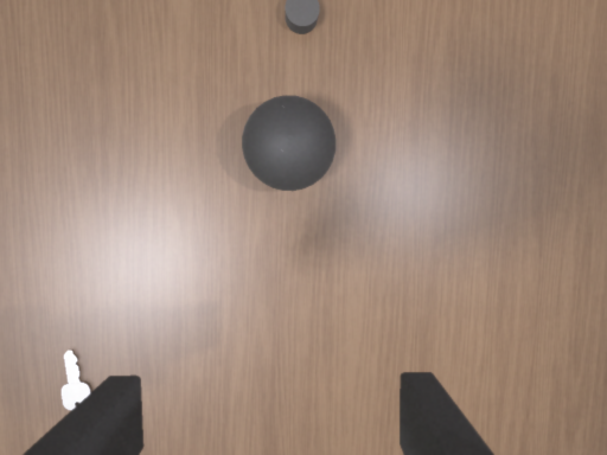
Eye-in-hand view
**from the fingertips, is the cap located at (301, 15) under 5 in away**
no

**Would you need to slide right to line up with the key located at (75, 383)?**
no

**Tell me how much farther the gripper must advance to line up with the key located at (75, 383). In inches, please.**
approximately 5.7 in

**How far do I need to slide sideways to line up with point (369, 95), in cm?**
5.5 cm to the right

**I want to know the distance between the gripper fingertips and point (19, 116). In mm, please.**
approximately 253 mm

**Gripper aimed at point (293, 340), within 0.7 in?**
no

